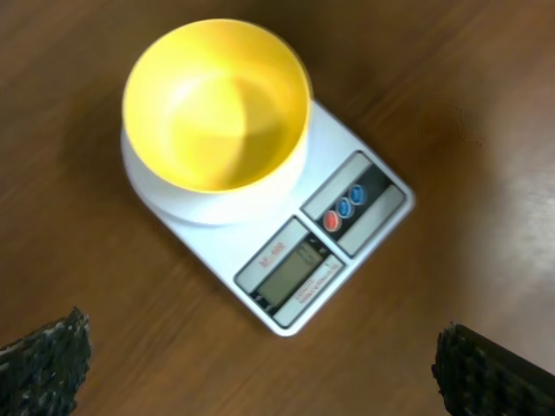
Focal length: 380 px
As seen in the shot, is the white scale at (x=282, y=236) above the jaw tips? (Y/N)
Y.
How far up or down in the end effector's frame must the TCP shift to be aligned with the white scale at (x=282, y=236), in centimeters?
7.2 down
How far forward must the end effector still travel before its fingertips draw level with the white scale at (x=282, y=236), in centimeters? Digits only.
17.6
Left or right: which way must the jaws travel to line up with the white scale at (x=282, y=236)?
right
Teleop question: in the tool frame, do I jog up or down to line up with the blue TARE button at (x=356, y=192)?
down
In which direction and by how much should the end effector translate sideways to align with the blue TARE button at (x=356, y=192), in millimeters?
69 right
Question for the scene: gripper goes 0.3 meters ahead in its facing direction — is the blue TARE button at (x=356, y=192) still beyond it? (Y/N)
N.
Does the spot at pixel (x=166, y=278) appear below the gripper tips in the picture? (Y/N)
N.
